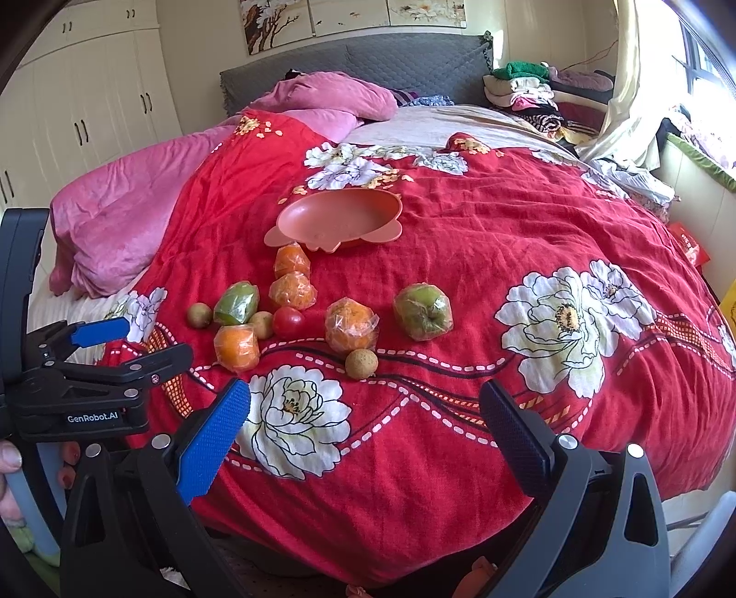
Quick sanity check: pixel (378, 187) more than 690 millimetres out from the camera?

No.

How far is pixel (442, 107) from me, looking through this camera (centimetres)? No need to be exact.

134 centimetres.

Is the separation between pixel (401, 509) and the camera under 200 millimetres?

Yes.

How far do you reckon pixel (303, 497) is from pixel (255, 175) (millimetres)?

530 millimetres.

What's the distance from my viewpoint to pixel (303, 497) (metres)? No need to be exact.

0.15 metres.

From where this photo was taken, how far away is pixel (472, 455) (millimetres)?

152 millimetres.

